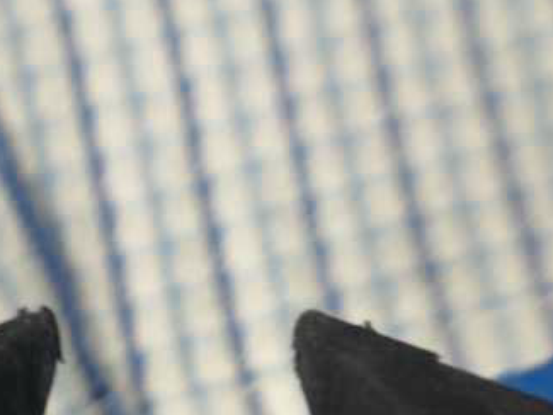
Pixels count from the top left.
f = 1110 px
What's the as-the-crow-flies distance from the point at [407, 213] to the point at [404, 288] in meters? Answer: 0.019 meters
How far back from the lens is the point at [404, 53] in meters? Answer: 0.298 meters
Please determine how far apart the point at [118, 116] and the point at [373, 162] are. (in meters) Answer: 0.067 meters
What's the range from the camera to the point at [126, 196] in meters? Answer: 0.282 meters
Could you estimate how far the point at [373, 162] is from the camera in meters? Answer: 0.292 meters
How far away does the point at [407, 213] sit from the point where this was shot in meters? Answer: 0.290 meters
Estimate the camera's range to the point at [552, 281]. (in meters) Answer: 0.292 meters
